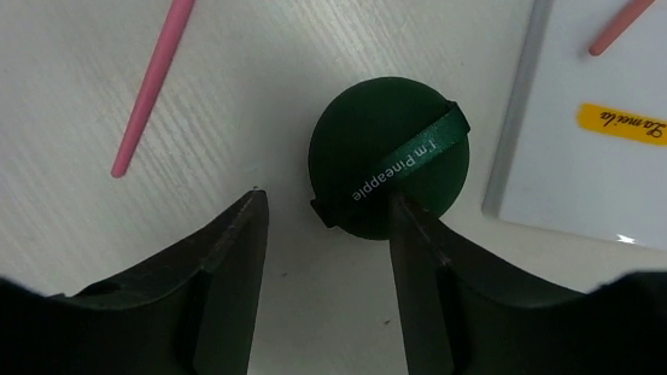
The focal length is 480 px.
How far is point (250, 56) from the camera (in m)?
0.15
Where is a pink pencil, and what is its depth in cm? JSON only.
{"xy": [173, 31], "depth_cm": 14.4}
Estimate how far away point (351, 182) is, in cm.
14.4
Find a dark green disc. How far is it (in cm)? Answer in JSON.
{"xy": [391, 159], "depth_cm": 14.3}
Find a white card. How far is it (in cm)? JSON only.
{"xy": [601, 150], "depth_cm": 15.2}
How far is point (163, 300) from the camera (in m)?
0.07
